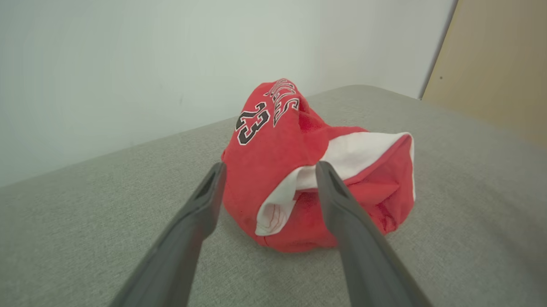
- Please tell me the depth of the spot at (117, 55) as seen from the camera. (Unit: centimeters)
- 39.4cm
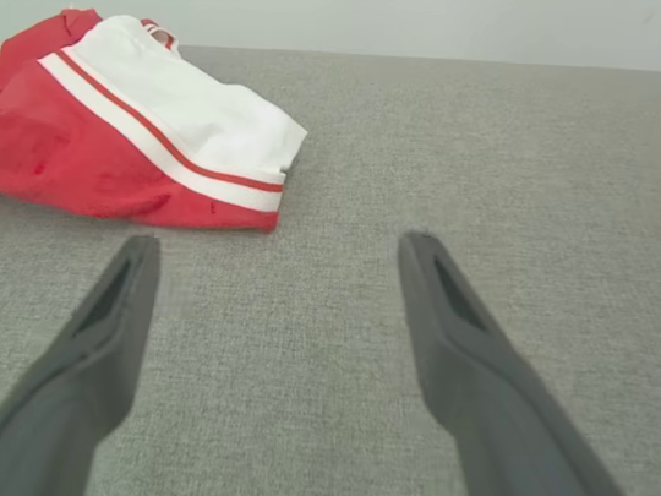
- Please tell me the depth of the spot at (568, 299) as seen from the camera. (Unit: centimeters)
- 25.1cm
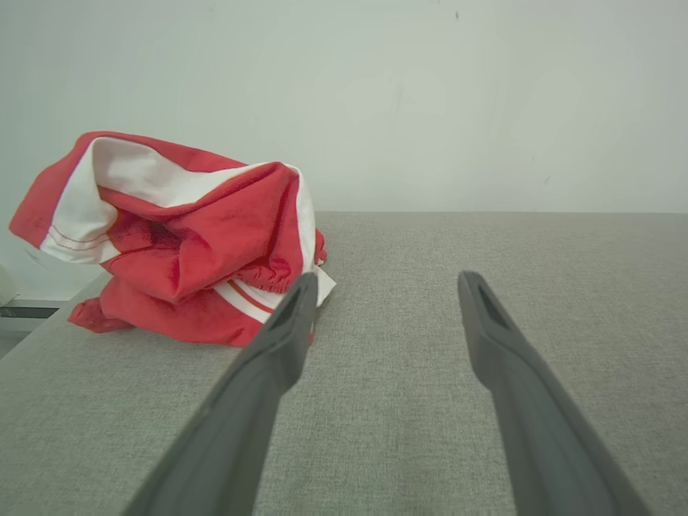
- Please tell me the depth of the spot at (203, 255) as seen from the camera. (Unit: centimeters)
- 23.2cm
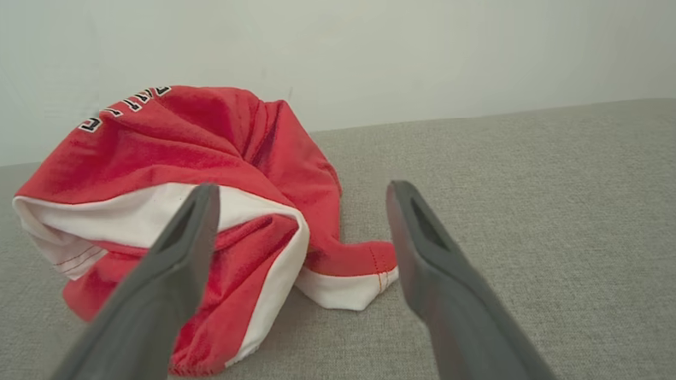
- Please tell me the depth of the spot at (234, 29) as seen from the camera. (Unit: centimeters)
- 57.0cm
